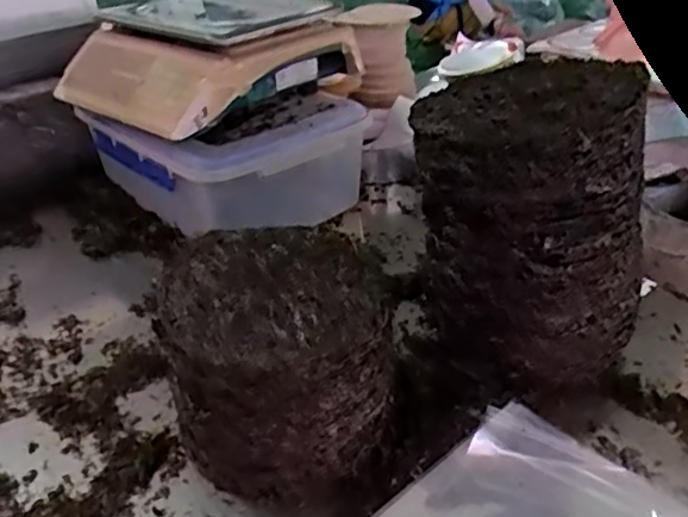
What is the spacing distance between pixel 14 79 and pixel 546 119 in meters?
0.892

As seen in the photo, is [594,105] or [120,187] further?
[120,187]

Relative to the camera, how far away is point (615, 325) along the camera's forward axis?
624 mm

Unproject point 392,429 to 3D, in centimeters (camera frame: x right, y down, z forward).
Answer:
(4.3, 15.3, 59.5)

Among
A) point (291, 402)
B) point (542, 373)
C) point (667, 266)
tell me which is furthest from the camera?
point (667, 266)

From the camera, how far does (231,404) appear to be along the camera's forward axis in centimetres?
50.7

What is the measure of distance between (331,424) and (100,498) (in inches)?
8.27

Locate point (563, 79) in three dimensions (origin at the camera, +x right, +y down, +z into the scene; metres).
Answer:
(0.202, -0.165, 0.612)

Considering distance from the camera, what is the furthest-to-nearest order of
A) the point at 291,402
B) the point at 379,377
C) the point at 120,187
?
the point at 120,187
the point at 379,377
the point at 291,402

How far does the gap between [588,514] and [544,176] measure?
272 millimetres

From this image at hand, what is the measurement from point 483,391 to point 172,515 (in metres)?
0.304

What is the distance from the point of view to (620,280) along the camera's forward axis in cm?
59.7

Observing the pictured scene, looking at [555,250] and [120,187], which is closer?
[555,250]

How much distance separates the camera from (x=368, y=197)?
1054 millimetres

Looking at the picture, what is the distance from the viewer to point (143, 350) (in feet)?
2.447

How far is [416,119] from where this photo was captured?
1.952ft

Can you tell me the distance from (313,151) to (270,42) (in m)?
0.149

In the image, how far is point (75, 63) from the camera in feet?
3.090

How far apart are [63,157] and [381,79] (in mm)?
580

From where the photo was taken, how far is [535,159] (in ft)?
1.691

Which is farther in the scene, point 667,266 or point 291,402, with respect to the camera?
point 667,266

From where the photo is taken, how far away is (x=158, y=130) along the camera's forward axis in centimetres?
81.1

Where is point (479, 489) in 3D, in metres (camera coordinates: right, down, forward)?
(0.111, 0.189, 0.545)
